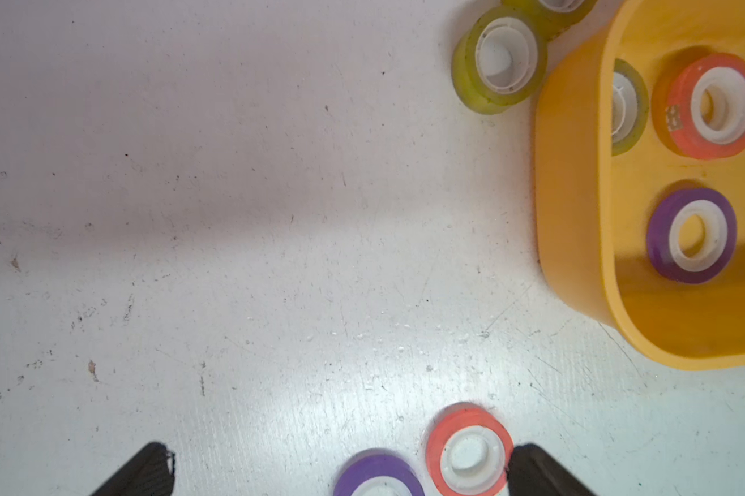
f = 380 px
The distance from the fingertips to the purple roll located at (704,203) is 0.26 m.
